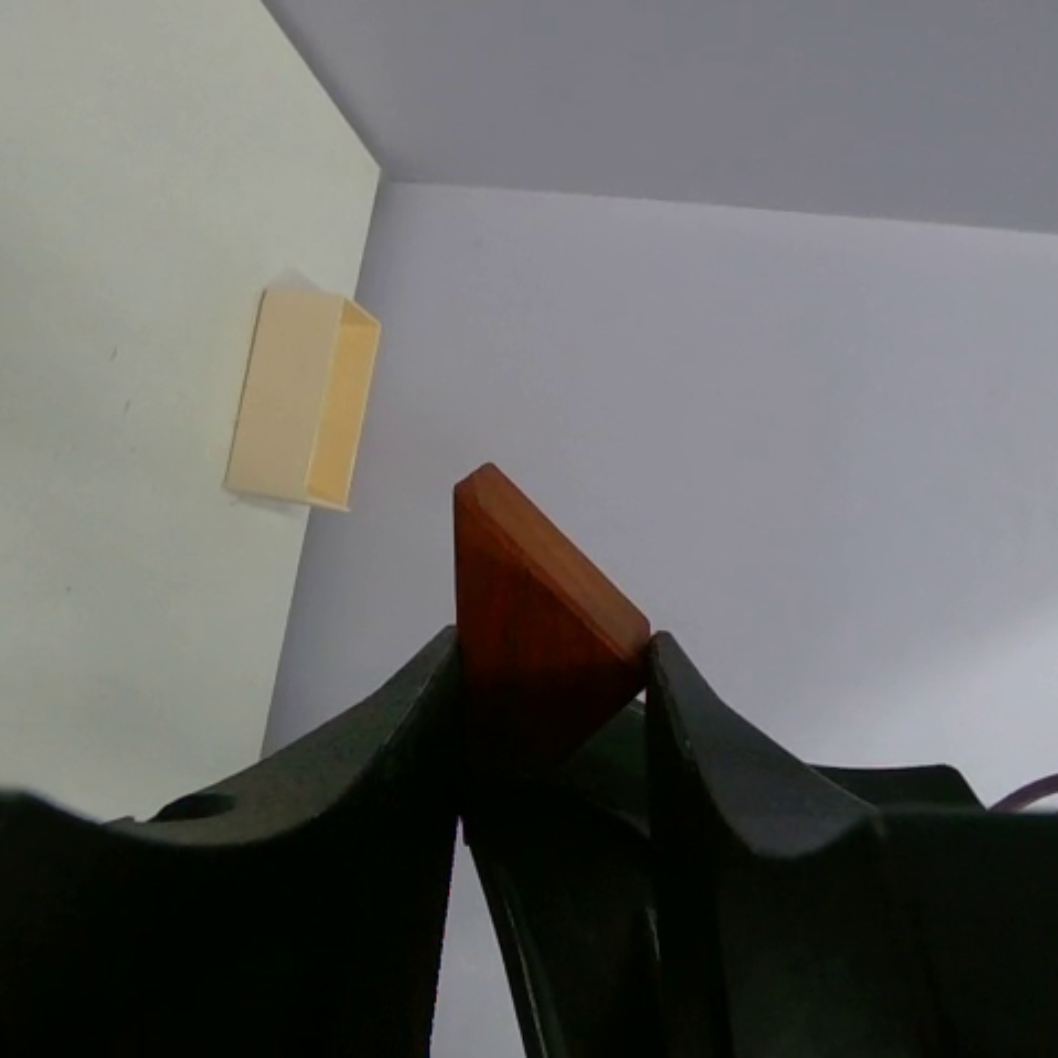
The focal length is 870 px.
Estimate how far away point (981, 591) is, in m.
0.764
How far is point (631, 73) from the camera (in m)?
0.670
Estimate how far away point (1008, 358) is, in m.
0.782
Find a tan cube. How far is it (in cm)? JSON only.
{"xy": [316, 342], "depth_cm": 68.1}
